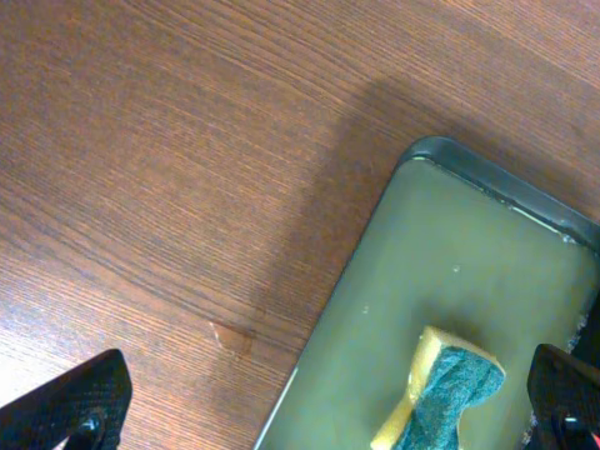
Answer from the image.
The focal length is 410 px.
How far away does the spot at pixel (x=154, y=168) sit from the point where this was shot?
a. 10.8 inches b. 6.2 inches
a.

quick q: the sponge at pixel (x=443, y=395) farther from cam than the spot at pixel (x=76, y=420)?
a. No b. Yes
b.

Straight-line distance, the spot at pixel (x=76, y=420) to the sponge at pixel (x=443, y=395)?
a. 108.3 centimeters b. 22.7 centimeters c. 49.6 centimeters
b.

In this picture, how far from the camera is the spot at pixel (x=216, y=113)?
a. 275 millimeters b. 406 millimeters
a.

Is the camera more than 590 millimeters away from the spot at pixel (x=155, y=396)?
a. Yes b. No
b.

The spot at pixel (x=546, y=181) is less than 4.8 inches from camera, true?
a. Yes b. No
b.

